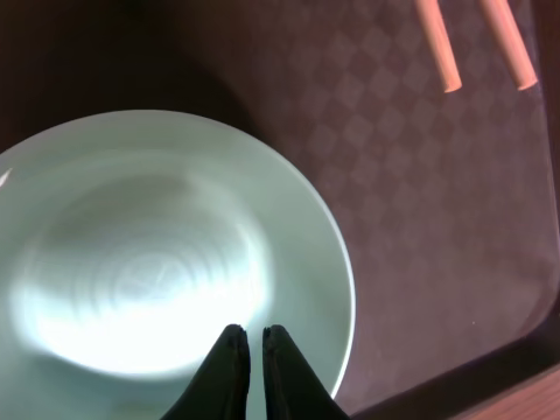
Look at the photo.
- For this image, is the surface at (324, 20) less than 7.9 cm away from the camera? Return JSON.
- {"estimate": false}
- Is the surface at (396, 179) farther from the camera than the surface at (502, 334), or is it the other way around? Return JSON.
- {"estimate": "surface at (502, 334)"}
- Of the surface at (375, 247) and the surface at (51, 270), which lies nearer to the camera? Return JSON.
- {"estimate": "surface at (51, 270)"}
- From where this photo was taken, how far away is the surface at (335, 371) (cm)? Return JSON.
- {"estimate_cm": 13.2}
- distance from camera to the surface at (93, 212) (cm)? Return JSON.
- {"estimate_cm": 12.8}
